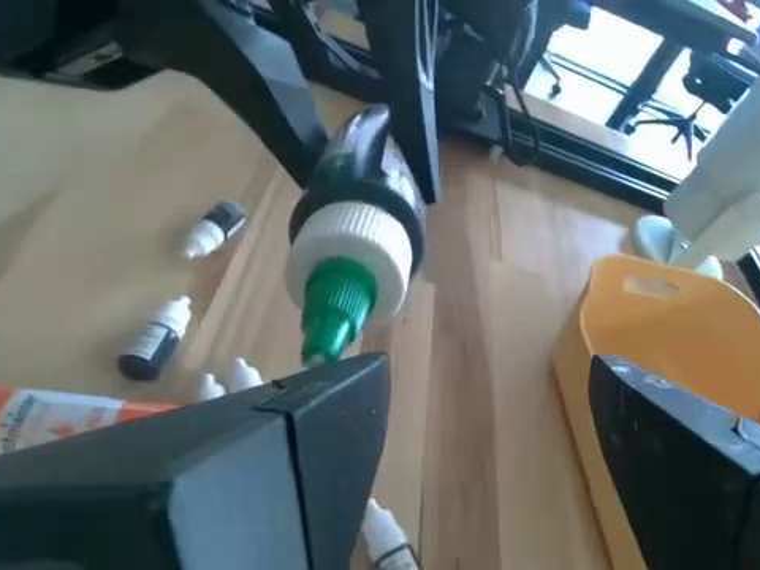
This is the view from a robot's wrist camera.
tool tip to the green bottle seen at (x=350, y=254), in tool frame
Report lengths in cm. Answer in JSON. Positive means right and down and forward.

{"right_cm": -3.1, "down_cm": -2.4, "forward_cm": 0.8}

